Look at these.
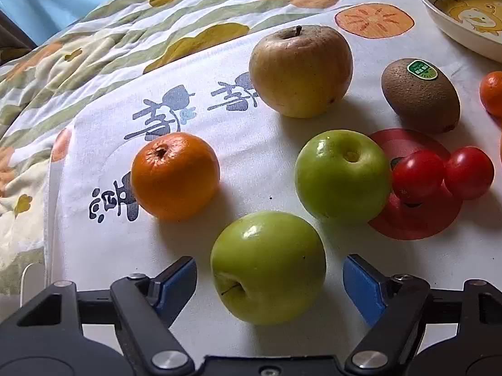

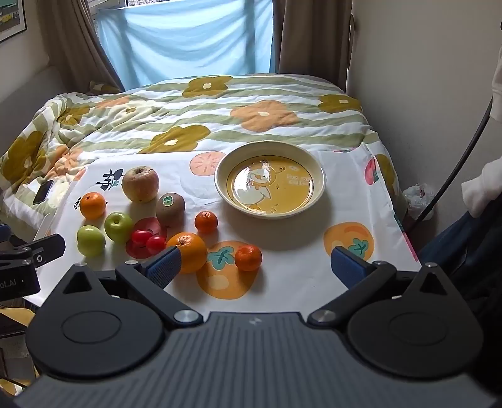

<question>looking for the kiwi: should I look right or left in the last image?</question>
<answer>left</answer>
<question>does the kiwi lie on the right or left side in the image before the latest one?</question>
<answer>right</answer>
